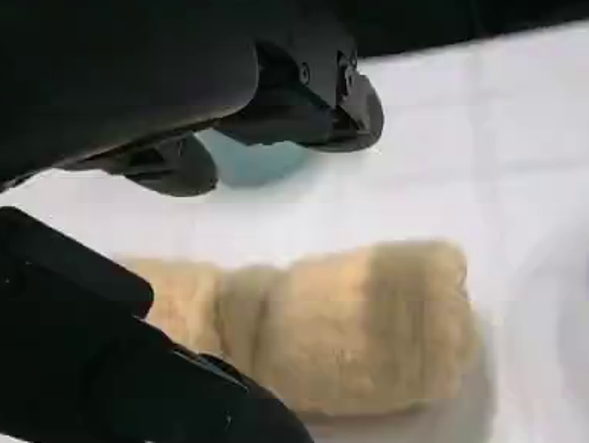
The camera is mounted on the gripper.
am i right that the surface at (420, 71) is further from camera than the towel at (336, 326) Yes.
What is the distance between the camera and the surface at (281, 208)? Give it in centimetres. 36.3 cm.
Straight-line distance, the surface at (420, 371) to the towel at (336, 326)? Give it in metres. 0.032 m.
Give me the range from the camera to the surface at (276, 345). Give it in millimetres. 211 mm.
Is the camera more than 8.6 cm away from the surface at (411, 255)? Yes.
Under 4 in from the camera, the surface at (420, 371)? No.
